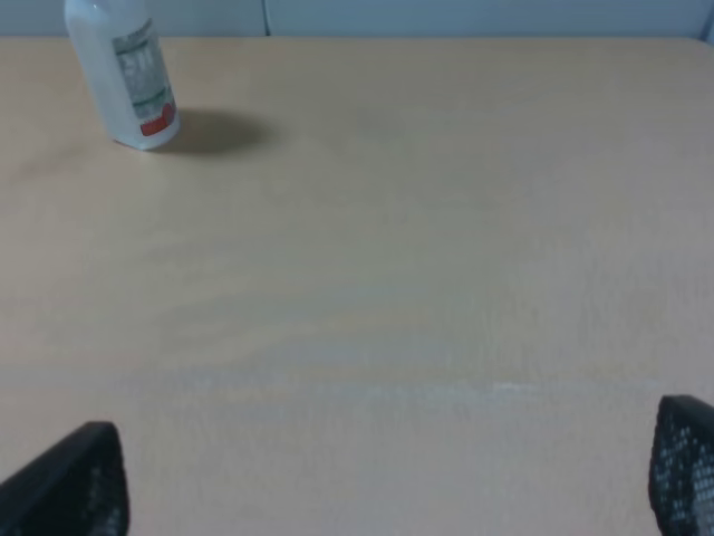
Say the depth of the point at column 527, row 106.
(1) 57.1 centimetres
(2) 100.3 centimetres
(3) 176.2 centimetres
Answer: 1
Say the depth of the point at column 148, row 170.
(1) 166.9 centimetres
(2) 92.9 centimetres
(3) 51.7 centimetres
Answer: 3
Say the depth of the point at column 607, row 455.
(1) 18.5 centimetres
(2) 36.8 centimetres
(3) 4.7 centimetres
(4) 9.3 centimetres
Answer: 2
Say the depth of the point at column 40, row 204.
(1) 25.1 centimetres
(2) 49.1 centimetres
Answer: 2
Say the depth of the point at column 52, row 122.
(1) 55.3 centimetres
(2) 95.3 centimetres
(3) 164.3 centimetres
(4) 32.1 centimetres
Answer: 1
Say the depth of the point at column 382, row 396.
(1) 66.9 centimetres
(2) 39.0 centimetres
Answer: 2
